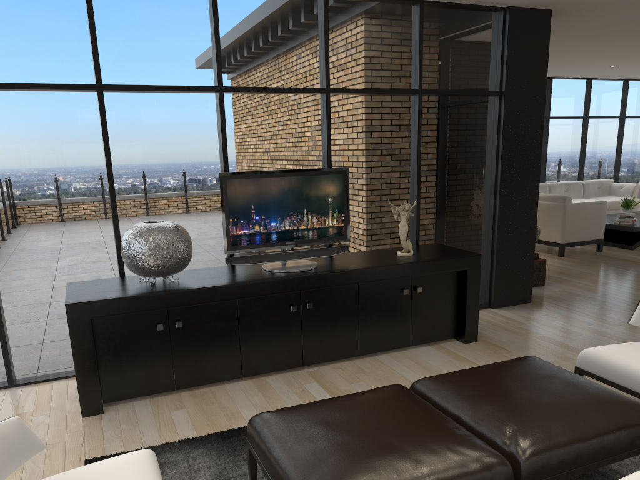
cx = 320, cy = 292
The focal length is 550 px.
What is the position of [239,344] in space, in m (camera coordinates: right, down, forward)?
(-0.56, 0.36, 3.84)

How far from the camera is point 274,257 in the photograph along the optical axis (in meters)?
4.03

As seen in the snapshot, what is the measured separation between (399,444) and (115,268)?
277 centimetres

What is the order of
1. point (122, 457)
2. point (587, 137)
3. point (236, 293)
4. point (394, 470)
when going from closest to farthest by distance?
point (394, 470) → point (122, 457) → point (236, 293) → point (587, 137)

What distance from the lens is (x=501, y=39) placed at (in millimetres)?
4878

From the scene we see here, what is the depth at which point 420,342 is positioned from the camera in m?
4.45

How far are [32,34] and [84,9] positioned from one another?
37 cm

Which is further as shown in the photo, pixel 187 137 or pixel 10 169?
pixel 187 137

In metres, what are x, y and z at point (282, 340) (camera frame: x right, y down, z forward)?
(-0.27, 0.35, 3.96)

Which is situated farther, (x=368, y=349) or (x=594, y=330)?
(x=594, y=330)

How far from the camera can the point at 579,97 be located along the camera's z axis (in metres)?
10.5

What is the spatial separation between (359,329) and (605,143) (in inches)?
365

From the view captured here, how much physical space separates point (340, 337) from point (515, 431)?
2039 mm

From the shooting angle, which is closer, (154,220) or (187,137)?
(154,220)

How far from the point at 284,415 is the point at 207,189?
2.35 metres

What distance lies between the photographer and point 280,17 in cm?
414

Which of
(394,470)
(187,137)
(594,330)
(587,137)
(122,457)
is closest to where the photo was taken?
(394,470)

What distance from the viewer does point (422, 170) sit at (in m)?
4.91

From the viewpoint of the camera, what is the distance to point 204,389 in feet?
12.5

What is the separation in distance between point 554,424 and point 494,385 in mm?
387

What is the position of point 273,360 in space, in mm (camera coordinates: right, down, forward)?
(-335, 490, 3972)

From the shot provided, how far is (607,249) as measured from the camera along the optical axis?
8.28 meters

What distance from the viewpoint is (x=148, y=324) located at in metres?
3.56
